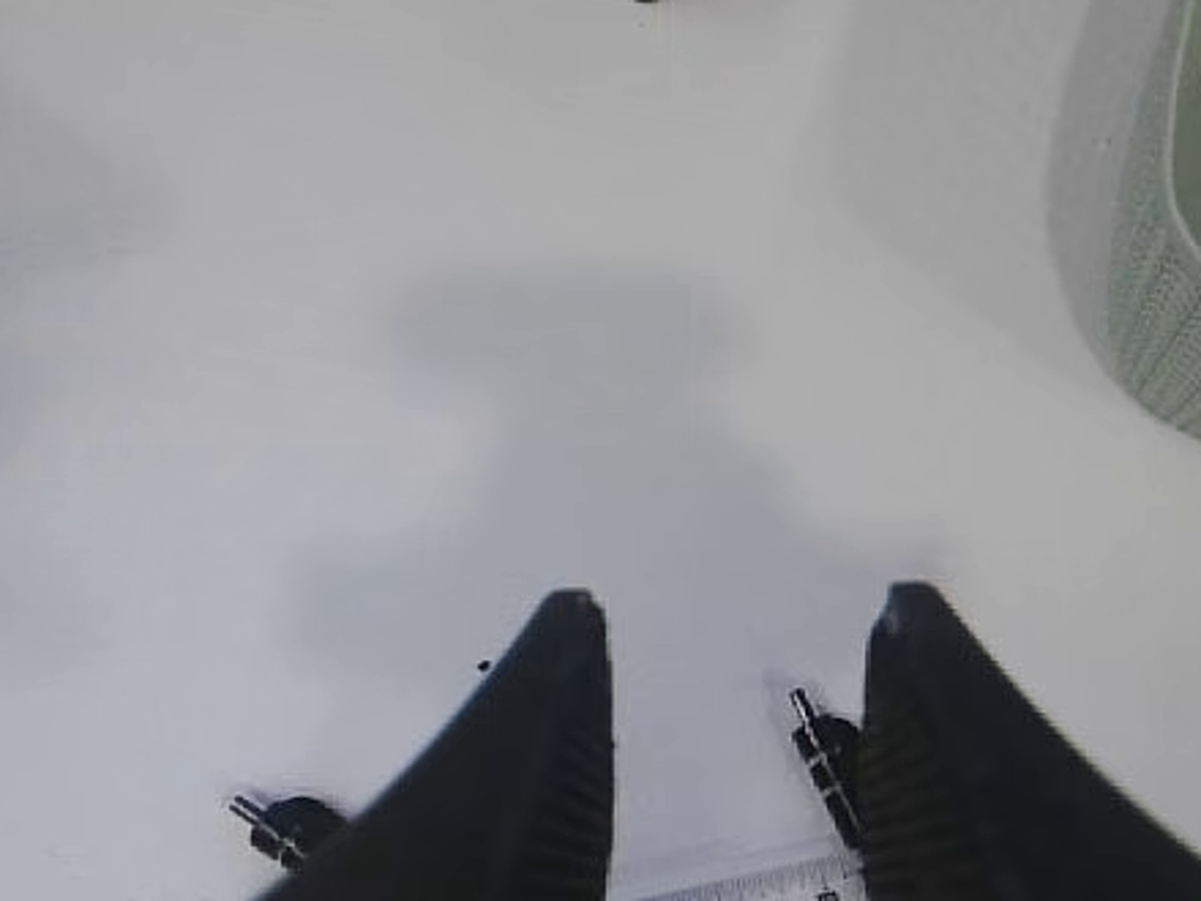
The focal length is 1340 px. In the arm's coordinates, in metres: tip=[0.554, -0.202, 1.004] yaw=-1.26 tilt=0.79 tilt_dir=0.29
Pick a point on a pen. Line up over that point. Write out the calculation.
Pen: pixel (828, 741)
Going straight down, the gripper lands at: (696, 777)
Gap right in the picture ~ 0.033 m
Gap up in the picture ~ 0.007 m
Picture right, in the arm's axes = (cos(yaw), sin(yaw)) = (cos(-1.26), sin(-1.26)) = (0.306, -0.952)
Picture up, in the arm's axes = (-sin(yaw), cos(yaw)) = (0.952, 0.306)
Move = gap right * picture right + gap up * picture up = 0.033 * (0.306, -0.952) + 0.007 * (0.952, 0.306) = (0.017, -0.029) m
Goal = tip + move = (0.554, -0.202) + (0.017, -0.029) = (0.571, -0.231) m
Length of the move = sqrt(0.017**2 + (-0.029)**2) = 0.034 m
Lined up before moving (within 0.02 m)? 0.034 >= 0.02, so no
